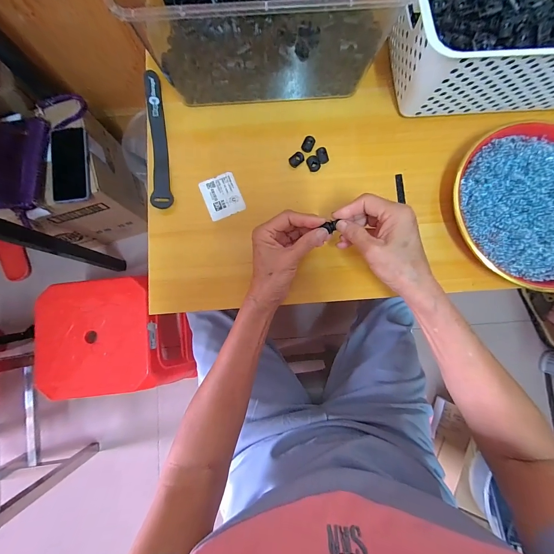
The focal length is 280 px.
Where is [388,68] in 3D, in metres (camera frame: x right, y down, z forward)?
(0.160, -0.299, 0.402)

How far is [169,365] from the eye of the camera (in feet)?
2.137

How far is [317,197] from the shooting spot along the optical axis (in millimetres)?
381

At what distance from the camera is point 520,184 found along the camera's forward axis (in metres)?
0.359

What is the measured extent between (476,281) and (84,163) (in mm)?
767

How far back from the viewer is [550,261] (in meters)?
0.351

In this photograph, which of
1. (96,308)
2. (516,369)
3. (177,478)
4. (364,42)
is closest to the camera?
(177,478)

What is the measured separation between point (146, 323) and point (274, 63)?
1.726 feet

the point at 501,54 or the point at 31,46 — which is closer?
the point at 501,54

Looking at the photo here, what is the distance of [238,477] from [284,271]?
285 millimetres

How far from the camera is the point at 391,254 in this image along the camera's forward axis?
0.268 metres

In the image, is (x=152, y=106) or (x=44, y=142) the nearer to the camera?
(x=152, y=106)

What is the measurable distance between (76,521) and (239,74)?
64.85 inches

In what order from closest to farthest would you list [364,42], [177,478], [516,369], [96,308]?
[177,478], [364,42], [96,308], [516,369]

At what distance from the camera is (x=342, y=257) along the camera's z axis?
0.376 metres

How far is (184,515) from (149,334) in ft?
1.350

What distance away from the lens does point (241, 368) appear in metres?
0.318

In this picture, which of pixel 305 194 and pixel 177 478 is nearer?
pixel 177 478

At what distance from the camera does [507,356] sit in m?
0.861

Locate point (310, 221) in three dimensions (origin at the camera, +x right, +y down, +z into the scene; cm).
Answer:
(3.7, -6.2, 31.5)

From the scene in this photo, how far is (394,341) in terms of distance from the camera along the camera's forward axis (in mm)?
533

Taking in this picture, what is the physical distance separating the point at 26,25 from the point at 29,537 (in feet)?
5.181

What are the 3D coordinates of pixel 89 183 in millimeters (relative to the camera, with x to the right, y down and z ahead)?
(-409, -204, 612)
